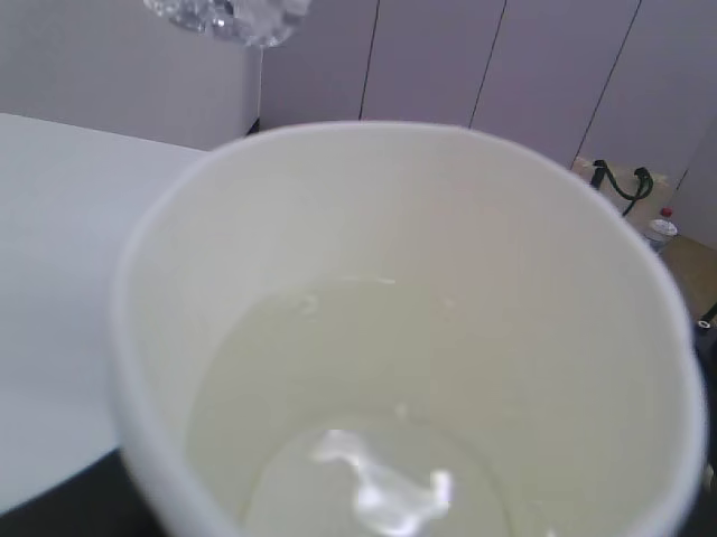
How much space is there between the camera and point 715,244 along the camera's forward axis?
198.2 centimetres

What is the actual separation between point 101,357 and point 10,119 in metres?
0.29

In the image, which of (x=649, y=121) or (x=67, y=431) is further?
(x=649, y=121)

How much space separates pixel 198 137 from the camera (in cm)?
123.8

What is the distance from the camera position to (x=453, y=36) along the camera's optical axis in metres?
1.66

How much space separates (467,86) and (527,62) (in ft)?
0.64

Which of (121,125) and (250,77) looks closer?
(121,125)

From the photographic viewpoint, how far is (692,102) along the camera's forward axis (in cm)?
181.9

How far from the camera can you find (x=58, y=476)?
0.720 ft

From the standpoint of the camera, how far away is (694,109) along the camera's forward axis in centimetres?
183.1

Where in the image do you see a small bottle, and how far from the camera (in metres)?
(661, 228), 1.920 metres

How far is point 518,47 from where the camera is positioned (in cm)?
170.0

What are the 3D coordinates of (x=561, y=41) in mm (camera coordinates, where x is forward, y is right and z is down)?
(1697, 620, -637)

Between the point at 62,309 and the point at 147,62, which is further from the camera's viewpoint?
the point at 147,62

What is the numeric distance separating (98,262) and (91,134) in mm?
173

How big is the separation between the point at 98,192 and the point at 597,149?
1.86 m

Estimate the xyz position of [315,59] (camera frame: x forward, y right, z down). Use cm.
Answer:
(165.0, -12.9, -56.9)

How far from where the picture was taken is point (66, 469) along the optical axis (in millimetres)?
222
